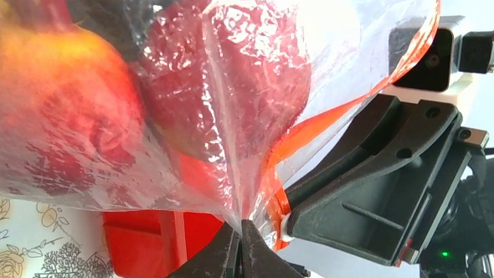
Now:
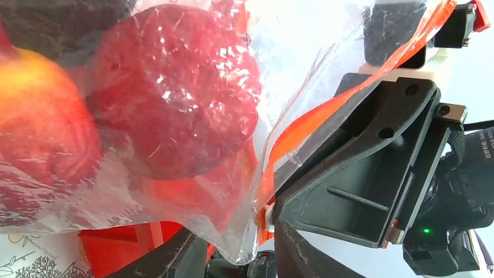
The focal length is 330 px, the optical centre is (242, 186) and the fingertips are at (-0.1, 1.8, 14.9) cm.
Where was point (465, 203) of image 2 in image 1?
[485, 228]
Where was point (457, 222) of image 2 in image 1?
[477, 246]
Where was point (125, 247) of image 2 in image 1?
[143, 240]
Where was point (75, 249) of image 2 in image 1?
[98, 238]
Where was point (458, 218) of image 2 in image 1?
[477, 243]
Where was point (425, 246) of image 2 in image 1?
[443, 269]
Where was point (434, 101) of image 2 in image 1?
[455, 125]
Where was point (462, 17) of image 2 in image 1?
[488, 43]
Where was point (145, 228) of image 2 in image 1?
[169, 220]
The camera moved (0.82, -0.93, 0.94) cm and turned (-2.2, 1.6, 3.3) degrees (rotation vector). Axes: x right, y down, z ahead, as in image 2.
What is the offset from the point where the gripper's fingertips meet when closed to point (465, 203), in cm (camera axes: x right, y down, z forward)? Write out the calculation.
In image 1: (485, 228)
Lens distortion: small
With the camera's turn undone = (485, 228) rotated by (2.2, -1.6, -3.3) degrees = (472, 201)
Parallax in x = 472 - 465 = 7 px, too small to triangulate
Depth by eye ≈ 24.5 cm
Right of the camera ≈ 16.8 cm
Down from the camera ≈ 1.2 cm
Offset = (right, down, depth) - fingertips = (16.8, 1.2, 24.5) - (-0.1, 1.8, 14.9) = (16.9, -0.6, 9.6) cm
Between the fingers? no
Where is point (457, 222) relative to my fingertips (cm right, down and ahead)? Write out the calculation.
In image 1: (477, 246)
Lens distortion: small
With the camera's turn undone = (477, 246) rotated by (2.2, -1.6, -3.3) degrees = (465, 219)
Parallax in x = 465 - 457 = 8 px, too small to triangulate
Depth by eye ≈ 26.7 cm
Right of the camera ≈ 17.6 cm
Down from the camera ≈ 2.9 cm
Offset = (right, down, depth) - fingertips = (17.6, 2.9, 26.7) - (-0.1, 1.8, 14.9) = (17.7, 1.1, 11.8) cm
Between the fingers? no
